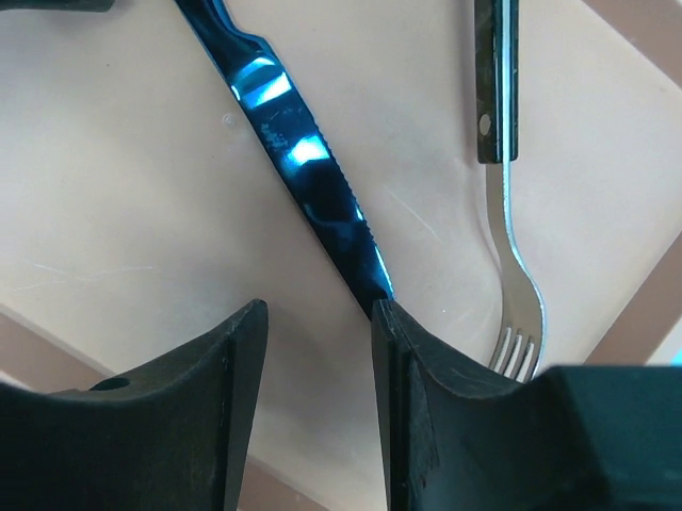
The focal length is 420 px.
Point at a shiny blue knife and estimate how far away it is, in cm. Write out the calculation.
Pixel: (259, 80)
Edge pixels: (271, 159), (319, 131)
Size in pixels = sqrt((319 - 271)**2 + (159 - 131)**2) = 56 px
Physical size ~ 1.9 cm
Depth = focal length * physical size / size in pixels = 420 * 1.9 / 56 = 14.2 cm
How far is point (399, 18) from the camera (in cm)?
14.1
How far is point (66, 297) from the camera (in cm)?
15.1
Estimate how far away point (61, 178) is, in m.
0.14
